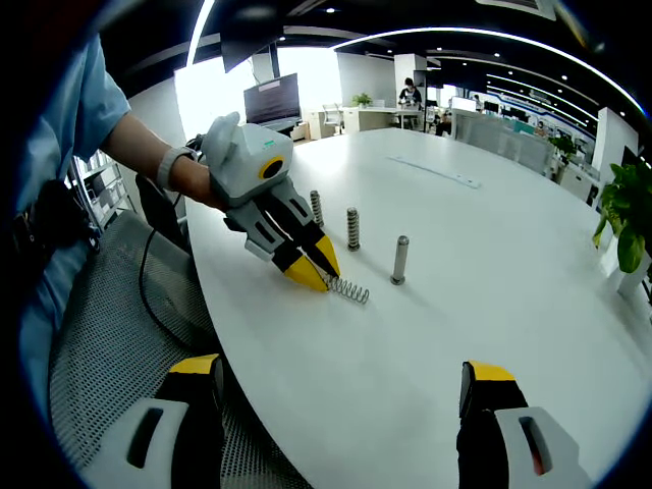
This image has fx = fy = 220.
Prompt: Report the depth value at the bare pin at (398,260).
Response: About 218 mm.

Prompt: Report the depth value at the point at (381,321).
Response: About 205 mm.

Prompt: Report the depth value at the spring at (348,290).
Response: About 236 mm.

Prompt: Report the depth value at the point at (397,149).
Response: About 679 mm.

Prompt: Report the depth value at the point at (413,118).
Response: About 2995 mm.

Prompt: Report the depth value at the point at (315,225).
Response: About 237 mm.

